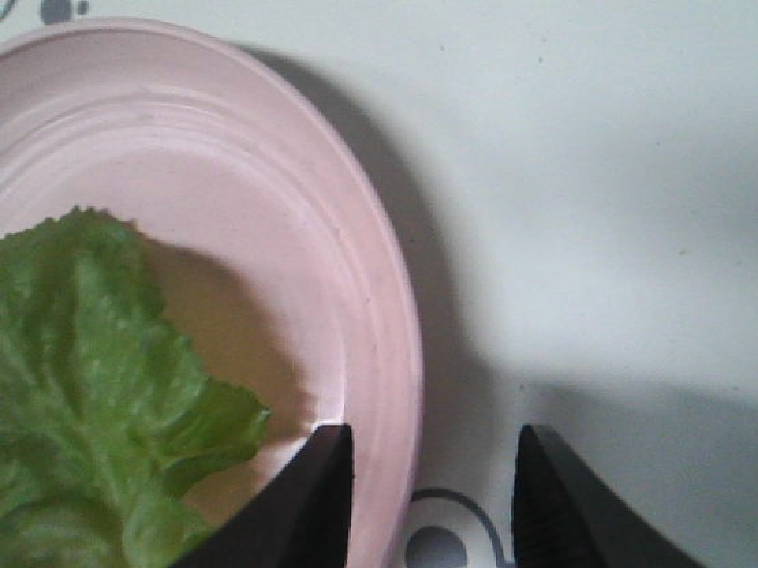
Question: Hit the plate at x=146, y=122 from its right side, as seen in the image: would it move toward the picture's middle?
1: no
2: yes
Answer: 1

Question: If the gripper closed right now aiming at the green lettuce leaf, on which side of the green lettuce leaf, from the camera's view, would the gripper close, left or right?
1: left
2: right
Answer: 2

